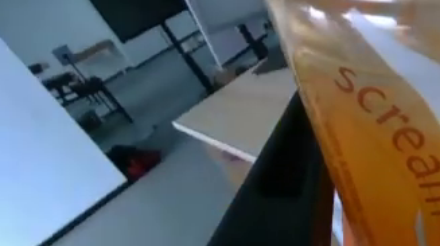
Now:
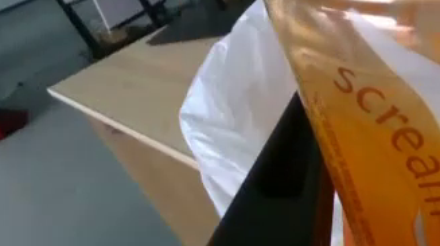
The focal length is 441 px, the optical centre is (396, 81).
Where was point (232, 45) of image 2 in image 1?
hidden
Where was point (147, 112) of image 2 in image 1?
[257, 134]
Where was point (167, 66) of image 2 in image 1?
[272, 91]
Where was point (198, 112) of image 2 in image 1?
hidden
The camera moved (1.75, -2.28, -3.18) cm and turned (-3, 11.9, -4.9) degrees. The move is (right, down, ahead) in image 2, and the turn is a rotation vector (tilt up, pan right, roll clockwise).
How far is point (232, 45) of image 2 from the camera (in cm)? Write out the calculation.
In image 1: hidden, so can't triangulate
Depth ~ 44.9 cm
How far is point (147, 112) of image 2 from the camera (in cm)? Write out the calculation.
In image 1: (257, 134)
Lens distortion: small
Corrected for the turn = (257, 134) rotated by (3, -11.9, 4.9) degrees = (145, 97)
Parallax in y = 97 - 112 = -15 px
Pixels from centre = 97 - 81 = 16 px
Depth = (focal length * move down - pixels from centre * move ahead) / parallax = (441 * (-2.28) - 16 * (-3.18)) / (-15) = (-1005.48 - (-50.88)) / (-15) = -954.6 / (-15) = 63.6 cm
